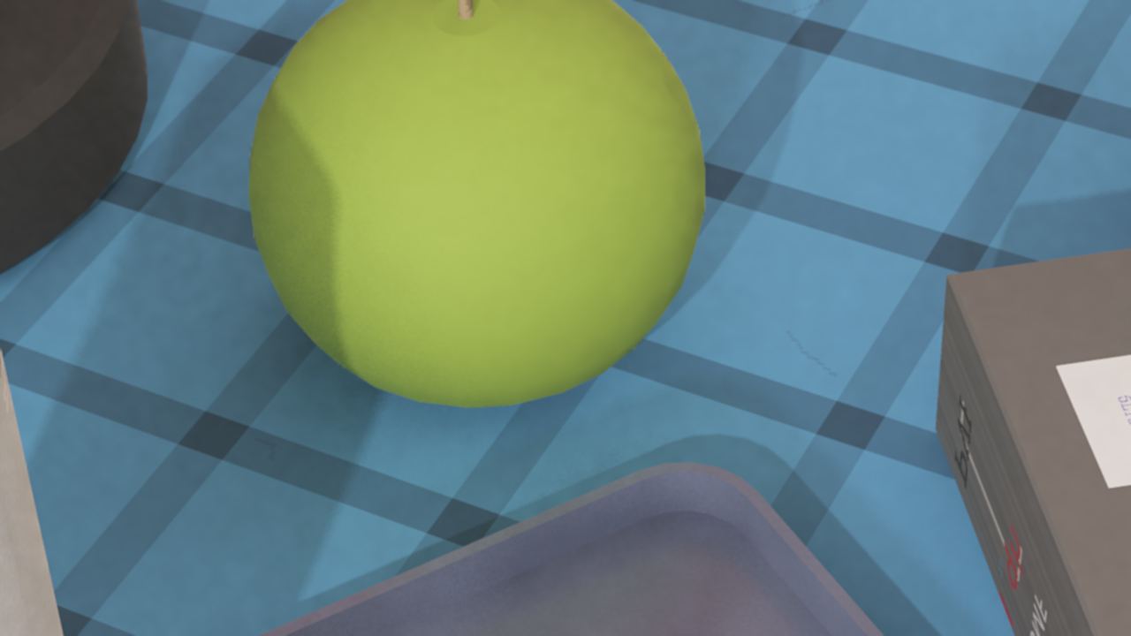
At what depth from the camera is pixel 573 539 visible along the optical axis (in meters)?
0.518

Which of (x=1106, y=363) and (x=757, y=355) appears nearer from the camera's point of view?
(x=1106, y=363)

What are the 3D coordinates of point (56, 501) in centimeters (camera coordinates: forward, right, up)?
(53.6, -9.1, -3.3)

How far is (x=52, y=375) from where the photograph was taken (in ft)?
1.839

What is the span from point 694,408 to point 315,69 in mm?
95

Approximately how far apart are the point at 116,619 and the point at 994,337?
0.157m

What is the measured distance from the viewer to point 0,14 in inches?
23.06

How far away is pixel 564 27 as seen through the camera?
20.22 inches

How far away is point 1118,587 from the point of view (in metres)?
0.461

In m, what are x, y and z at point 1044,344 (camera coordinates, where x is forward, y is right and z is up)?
(0.502, 0.080, -0.004)

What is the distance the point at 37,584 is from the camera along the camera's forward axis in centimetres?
39.3

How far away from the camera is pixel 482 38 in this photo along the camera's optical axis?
509 mm

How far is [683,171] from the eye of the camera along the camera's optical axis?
1.706ft

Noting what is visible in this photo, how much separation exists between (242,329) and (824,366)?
110mm

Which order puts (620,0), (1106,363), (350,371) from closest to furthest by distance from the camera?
(1106,363) → (350,371) → (620,0)

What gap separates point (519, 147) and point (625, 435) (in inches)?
2.72

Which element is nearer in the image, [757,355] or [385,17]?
[385,17]

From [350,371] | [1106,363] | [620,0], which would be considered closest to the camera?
[1106,363]

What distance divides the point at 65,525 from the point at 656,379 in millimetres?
111

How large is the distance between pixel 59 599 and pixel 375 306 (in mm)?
76

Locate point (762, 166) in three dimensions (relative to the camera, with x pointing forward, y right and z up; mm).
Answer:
(599, 39, 30)

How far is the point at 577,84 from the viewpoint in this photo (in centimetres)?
50.7
